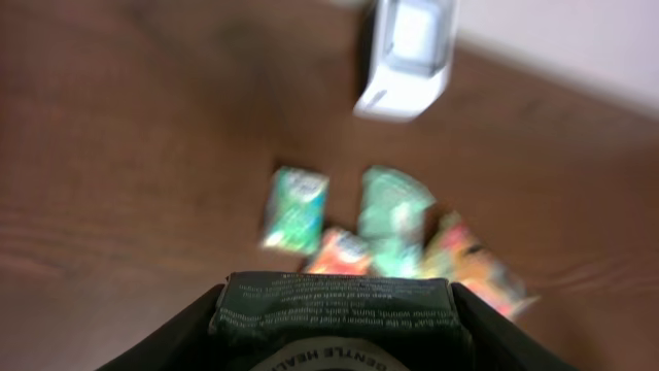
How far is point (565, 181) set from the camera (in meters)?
0.523

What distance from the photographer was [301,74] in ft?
1.257

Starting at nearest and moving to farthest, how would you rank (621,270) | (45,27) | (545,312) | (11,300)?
(11,300), (45,27), (545,312), (621,270)

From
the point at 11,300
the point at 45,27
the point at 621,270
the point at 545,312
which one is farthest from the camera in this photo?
the point at 621,270

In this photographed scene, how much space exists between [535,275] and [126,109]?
53.5 centimetres

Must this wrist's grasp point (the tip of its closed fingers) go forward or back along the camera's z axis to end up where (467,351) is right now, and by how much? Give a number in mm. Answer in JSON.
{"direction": "back", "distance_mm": 31}

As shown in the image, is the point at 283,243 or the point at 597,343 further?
the point at 597,343

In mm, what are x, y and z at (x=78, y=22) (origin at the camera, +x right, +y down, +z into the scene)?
(-236, -152, 307)

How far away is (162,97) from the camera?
1.056 feet

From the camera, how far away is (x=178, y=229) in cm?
30.6

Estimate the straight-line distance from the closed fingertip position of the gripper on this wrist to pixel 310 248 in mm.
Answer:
225

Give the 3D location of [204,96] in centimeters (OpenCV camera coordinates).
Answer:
(-13.0, -9.1, 33.7)

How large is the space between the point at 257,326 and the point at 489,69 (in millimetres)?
543

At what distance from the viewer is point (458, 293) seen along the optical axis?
0.080 meters

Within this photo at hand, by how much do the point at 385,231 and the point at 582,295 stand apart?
36.5 cm

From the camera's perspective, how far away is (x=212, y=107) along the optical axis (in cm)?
33.8

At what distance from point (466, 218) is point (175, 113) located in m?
0.363

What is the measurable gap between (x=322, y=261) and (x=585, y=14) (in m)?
0.455

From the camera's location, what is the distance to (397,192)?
366 mm

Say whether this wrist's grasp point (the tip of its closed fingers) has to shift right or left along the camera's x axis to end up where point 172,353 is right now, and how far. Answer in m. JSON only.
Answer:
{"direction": "left", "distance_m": 0.031}

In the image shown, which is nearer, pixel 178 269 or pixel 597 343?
pixel 178 269

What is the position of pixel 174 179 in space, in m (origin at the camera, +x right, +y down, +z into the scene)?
(-0.149, -0.006, 0.312)

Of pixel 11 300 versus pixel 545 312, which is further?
pixel 545 312

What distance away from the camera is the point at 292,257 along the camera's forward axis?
340mm

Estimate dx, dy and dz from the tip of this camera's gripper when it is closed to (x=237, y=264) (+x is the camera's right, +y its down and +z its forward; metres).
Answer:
(-0.090, 0.041, 0.224)

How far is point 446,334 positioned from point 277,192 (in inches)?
10.18

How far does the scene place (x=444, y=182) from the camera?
1.415 ft
